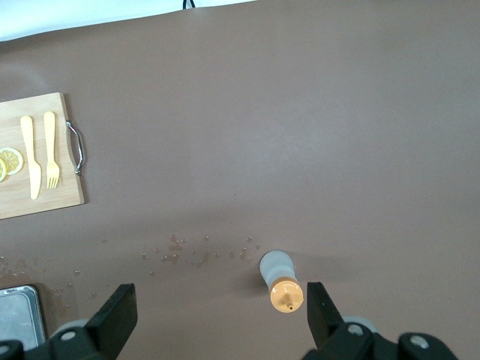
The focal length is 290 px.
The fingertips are 45 centimetres off the table.
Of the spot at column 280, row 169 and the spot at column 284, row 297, the spot at column 280, row 169 is lower.
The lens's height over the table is 62 centimetres.
